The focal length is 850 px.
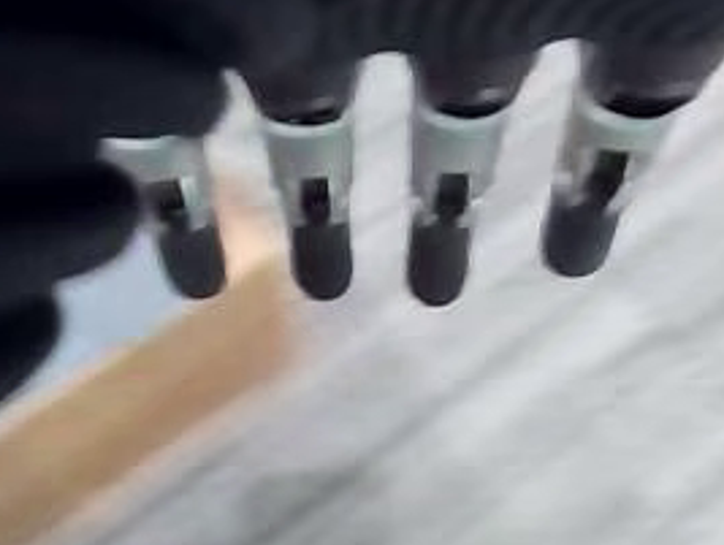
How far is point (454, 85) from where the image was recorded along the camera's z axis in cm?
11.6

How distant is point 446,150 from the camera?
14.9cm

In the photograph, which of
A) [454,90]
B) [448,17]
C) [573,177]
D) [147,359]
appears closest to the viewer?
[448,17]

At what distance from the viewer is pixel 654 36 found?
0.104m

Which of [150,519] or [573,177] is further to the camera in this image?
[150,519]

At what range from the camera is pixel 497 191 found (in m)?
0.667

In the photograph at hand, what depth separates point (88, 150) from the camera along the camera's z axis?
0.233ft

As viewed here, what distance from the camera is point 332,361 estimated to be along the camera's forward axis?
2.042ft

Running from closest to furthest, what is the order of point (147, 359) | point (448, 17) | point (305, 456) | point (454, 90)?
point (448, 17), point (454, 90), point (147, 359), point (305, 456)

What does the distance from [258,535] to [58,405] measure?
0.577 ft

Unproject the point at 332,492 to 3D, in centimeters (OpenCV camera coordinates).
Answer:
(-2.1, 15.6, 58.9)

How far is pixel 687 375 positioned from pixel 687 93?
0.531m

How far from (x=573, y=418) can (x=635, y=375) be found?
5.4 centimetres

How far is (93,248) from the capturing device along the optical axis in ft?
0.261

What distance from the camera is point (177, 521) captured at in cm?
58.3

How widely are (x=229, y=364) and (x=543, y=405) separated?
22.4 centimetres

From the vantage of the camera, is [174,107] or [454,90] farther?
[454,90]

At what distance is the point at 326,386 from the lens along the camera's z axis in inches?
24.24

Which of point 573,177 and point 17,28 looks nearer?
point 17,28

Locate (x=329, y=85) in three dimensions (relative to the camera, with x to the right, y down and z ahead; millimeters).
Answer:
(-4, -24, 115)

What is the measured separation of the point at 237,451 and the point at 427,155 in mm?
481

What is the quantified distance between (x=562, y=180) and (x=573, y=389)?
477 millimetres

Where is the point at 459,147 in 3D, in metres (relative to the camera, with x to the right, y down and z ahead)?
(0.016, -0.020, 0.148)
